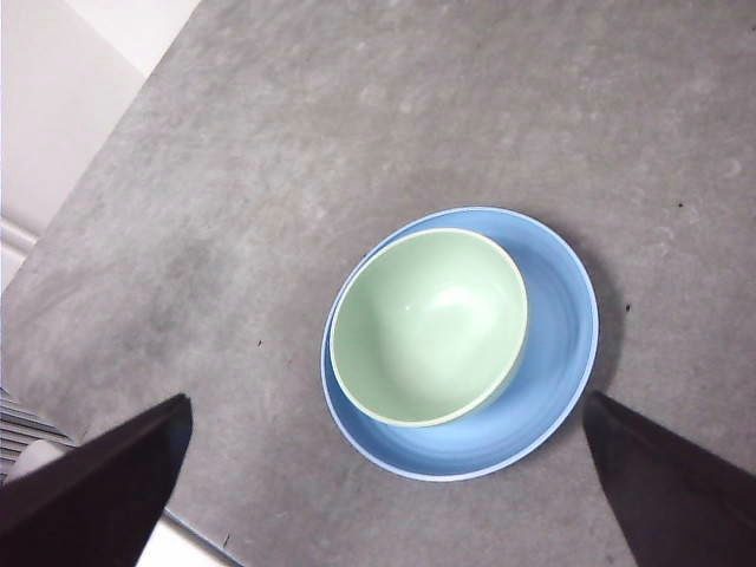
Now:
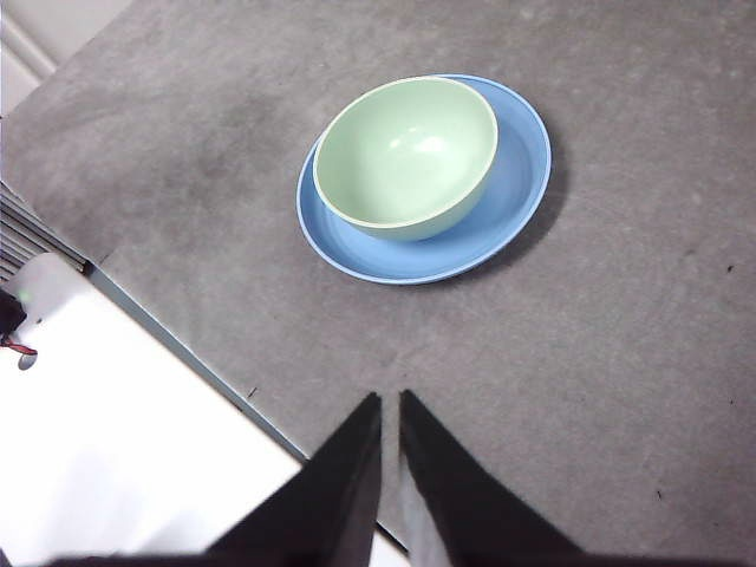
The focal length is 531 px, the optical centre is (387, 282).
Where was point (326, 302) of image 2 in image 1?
[278, 432]
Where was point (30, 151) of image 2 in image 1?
[10, 345]
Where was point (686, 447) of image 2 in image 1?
hidden
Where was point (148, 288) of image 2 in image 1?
hidden
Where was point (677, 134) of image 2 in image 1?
[554, 187]
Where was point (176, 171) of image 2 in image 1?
[133, 334]
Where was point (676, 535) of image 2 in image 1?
out of view
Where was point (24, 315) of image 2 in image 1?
hidden
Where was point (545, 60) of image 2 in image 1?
[428, 147]
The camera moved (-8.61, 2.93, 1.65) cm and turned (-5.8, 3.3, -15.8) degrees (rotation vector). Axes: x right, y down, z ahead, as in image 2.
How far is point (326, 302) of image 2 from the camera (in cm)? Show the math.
In image 1: (278, 432)
Lens distortion: small
With the camera's turn undone = (278, 432) rotated by (5.8, -3.3, 15.8) degrees = (219, 339)
Parallax in x = 219 - 326 = -107 px
Pixels from centre = 219 - 387 = -168 px
Depth = (focal length × move right - pixels from centre × move ahead) / parallax = (531 × (-8.61) - (-168) × 1.65) / (-107) = (-4571.91 - (-277.2)) / (-107) = -4294.71 / (-107) = 40.1 cm
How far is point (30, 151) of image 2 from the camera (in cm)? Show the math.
In image 1: (10, 345)
Lens distortion: small
With the camera's turn undone = (10, 345) rotated by (5.8, -3.3, 15.8) degrees = (-35, 179)
Parallax in x = -35 - 30 = -65 px
Pixels from centre = -35 - 387 = -422 px
Depth = (focal length × move right - pixels from centre × move ahead) / parallax = (531 × (-8.61) - (-422) × 1.65) / (-65) = (-4571.91 - (-696.3)) / (-65) = -3875.61 / (-65) = 59.6 cm
